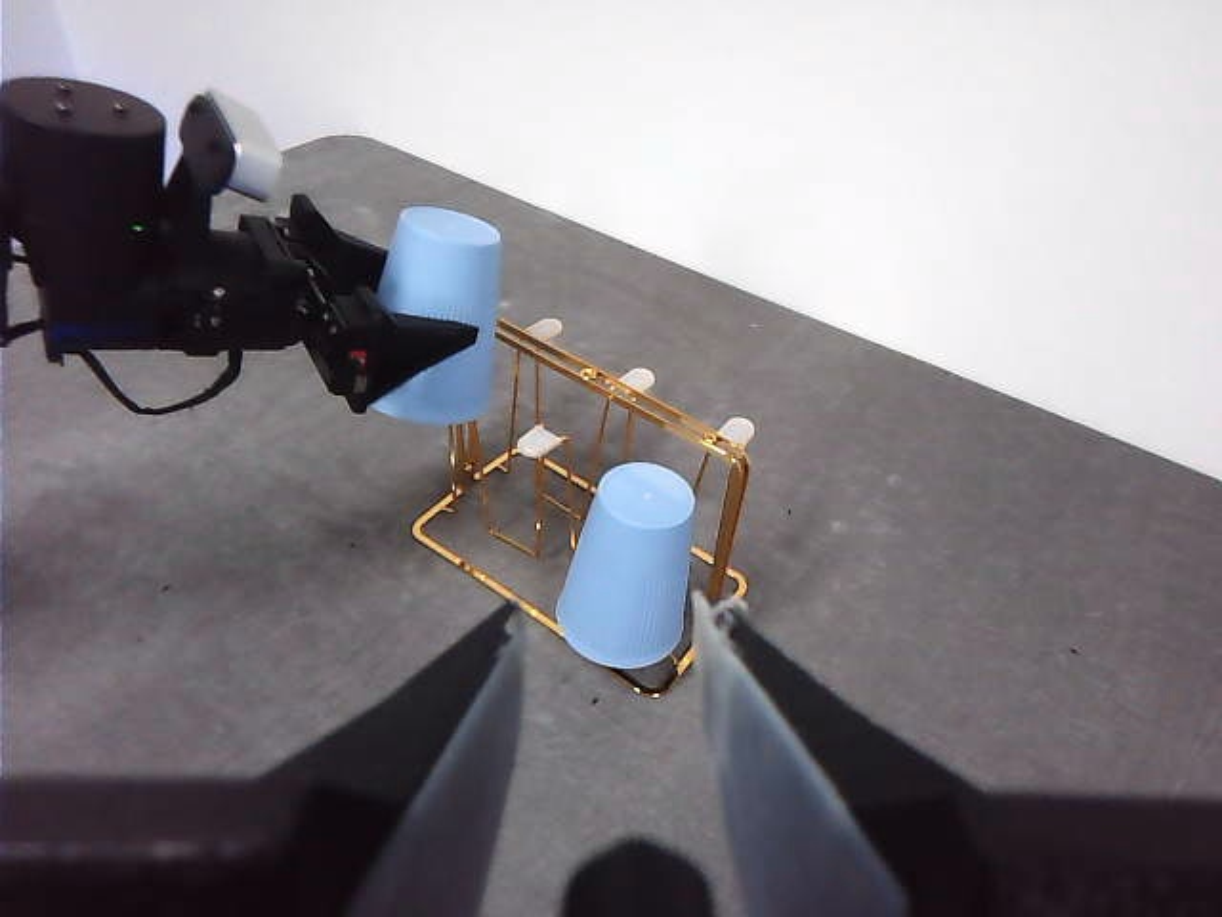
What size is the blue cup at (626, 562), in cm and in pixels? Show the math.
Physical size ≈ 12.7 cm
Edges: (614, 665), (638, 462)
Size in pixels = √((638 - 614)² + (665 - 462)²) = 204 px
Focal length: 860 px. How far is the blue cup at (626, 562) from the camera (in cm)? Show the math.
Distance = focal length × physical size / size in pixels = 860 × 12.7 / 204 = 53.5 cm
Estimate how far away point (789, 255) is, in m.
0.889
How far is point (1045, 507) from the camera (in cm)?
72.2
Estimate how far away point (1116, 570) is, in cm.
67.6
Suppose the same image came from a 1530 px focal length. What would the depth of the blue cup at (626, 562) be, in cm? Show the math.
Distance = focal length × physical size / size in pixels = 1530 × 12.7 / 204 = 95.2 cm
